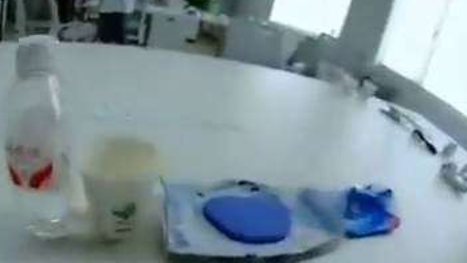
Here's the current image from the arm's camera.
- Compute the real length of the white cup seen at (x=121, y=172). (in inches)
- The overall length of the white cup seen at (x=121, y=172) works out to 3.7 in.
